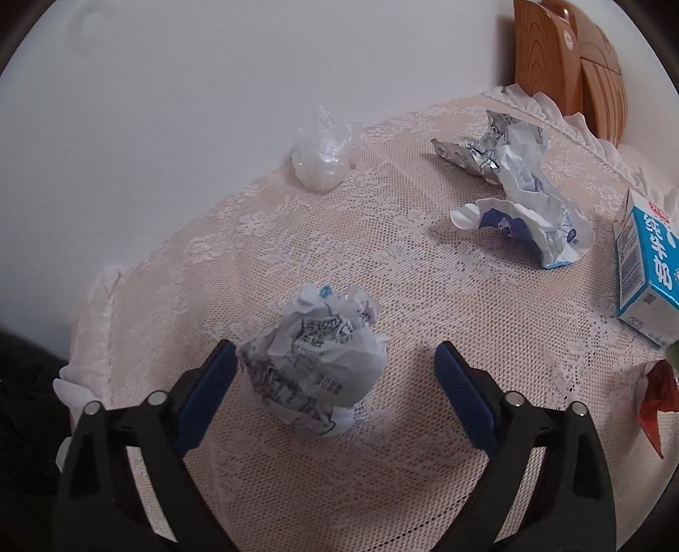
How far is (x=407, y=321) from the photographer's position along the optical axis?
0.133 meters

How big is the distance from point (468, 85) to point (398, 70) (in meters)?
0.139

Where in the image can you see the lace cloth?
(381, 467)

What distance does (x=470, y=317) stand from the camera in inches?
4.88

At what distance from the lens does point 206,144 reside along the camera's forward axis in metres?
0.197

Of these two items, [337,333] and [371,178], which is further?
[371,178]

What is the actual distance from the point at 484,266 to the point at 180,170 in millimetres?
259

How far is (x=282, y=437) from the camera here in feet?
0.363

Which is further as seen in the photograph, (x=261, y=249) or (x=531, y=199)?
(x=261, y=249)

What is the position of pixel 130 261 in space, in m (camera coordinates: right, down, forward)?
(-0.224, -0.017, 0.222)

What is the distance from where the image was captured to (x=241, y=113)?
19.3 cm

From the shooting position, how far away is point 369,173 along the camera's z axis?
0.208 metres

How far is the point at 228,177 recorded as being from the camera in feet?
0.750

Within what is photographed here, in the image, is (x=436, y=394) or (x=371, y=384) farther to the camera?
(x=436, y=394)

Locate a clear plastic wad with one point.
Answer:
(326, 157)

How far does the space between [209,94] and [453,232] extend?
0.744 ft

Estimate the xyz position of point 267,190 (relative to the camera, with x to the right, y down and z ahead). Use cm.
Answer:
(-6.1, -7.9, 22.6)

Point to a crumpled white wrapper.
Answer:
[527,204]

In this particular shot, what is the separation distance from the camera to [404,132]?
24.0 centimetres

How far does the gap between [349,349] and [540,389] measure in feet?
0.345
